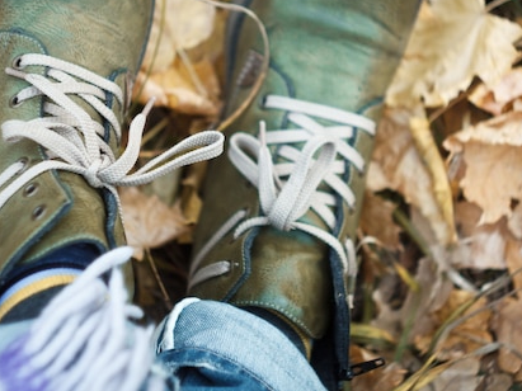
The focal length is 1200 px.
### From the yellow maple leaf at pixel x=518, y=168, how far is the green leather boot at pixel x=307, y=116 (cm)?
I'd say 13.2 cm.

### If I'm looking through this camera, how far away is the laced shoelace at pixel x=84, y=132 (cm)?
Maybe 63.3 cm.

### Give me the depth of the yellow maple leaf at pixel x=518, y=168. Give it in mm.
728 mm, roughly.

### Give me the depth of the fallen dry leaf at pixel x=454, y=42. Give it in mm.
748 mm or so.

